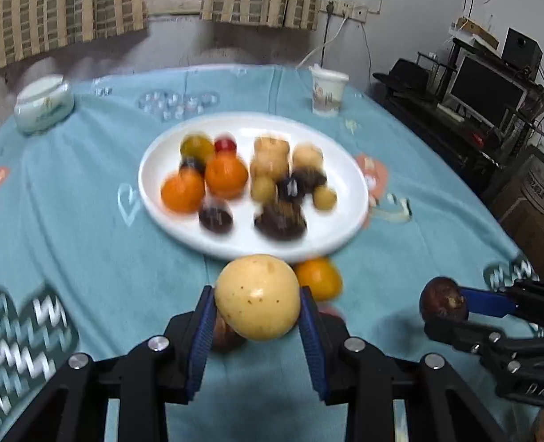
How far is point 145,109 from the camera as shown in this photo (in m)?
0.432

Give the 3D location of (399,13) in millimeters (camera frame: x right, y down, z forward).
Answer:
(672, -1055, 976)

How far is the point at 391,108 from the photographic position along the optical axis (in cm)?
113.8

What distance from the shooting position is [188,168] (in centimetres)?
28.2

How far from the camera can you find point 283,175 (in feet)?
0.949

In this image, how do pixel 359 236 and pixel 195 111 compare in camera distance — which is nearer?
pixel 359 236

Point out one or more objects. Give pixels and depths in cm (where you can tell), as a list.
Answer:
- monitor [482,88]
- white plate [182,228]: 21.5 cm
- pale yellow round fruit [257,296]: 9.7 cm

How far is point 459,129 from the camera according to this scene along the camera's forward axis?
2.768ft

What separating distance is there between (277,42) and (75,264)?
1167mm

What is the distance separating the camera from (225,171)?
0.264 meters

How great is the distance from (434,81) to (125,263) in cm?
170.3

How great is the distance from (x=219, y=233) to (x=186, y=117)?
11.04 inches

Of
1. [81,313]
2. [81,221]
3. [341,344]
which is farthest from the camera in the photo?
[81,221]

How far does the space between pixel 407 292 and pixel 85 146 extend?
46.3cm

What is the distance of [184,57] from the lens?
94.3cm

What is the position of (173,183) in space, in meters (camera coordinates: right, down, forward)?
(-0.092, -0.035, 0.244)

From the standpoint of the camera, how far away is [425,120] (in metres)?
0.990

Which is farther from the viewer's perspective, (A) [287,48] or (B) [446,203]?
(A) [287,48]
